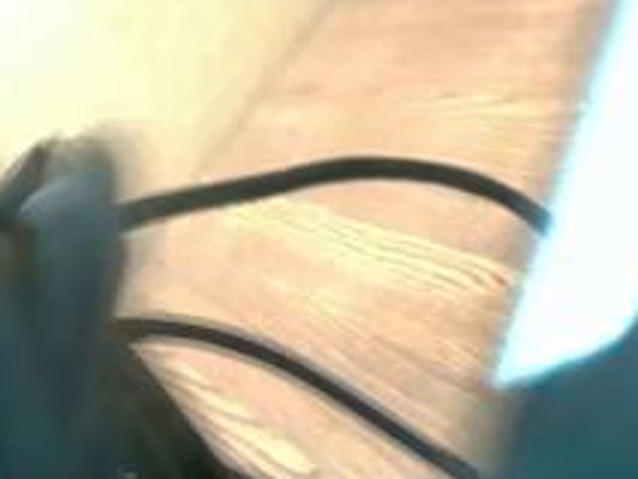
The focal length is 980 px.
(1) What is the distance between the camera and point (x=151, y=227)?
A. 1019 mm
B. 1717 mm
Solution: A. 1019 mm
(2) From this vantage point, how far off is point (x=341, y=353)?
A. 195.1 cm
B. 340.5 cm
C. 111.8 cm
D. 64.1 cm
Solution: D. 64.1 cm
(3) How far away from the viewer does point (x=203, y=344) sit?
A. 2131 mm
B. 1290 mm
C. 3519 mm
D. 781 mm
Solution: D. 781 mm
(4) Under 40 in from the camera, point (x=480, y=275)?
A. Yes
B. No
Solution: A. Yes
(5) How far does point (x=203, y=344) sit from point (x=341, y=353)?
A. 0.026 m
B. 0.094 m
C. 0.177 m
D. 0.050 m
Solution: C. 0.177 m
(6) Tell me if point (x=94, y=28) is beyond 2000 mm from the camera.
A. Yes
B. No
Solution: B. No
